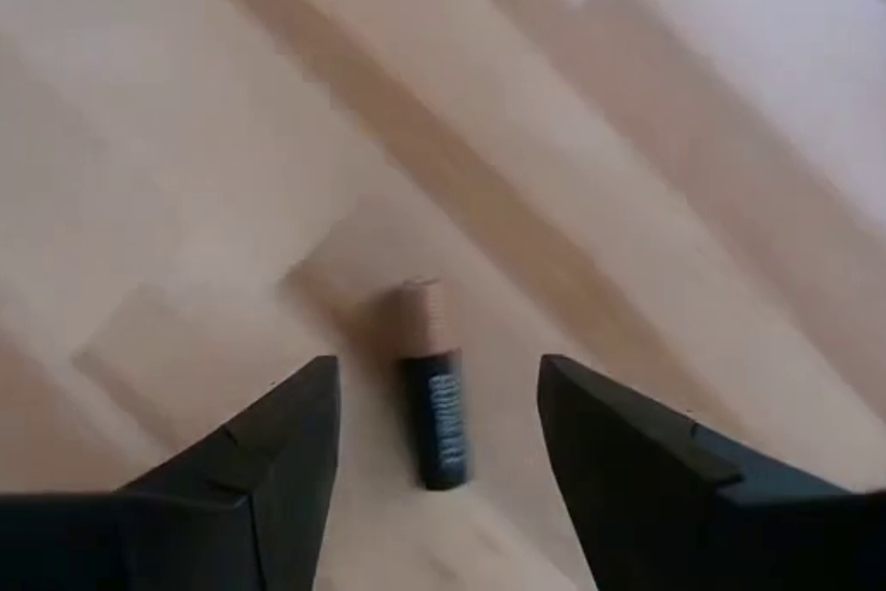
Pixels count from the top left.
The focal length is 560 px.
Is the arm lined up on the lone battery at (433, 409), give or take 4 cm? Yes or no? yes
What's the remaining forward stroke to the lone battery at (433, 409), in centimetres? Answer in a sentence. The remaining forward travel before the fingers are even with the lone battery at (433, 409) is 2.1 cm.
